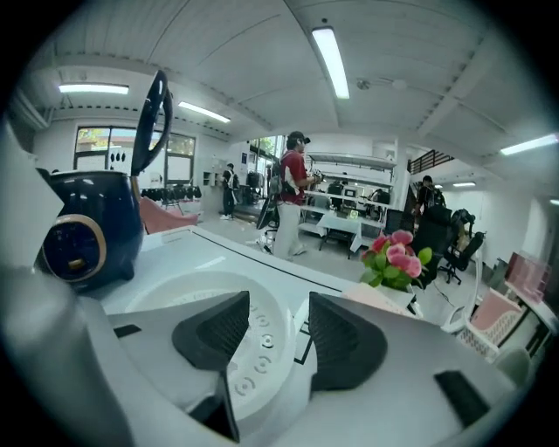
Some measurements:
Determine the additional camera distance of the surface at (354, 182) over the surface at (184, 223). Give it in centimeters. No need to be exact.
122
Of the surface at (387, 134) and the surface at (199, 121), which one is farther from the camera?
surface at (199, 121)
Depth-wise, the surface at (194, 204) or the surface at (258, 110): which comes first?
surface at (258, 110)
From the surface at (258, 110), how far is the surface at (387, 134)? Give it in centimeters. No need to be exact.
307
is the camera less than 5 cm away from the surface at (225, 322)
No.
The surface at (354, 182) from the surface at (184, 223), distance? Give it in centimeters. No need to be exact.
324
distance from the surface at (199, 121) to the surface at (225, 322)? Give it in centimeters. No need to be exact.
484
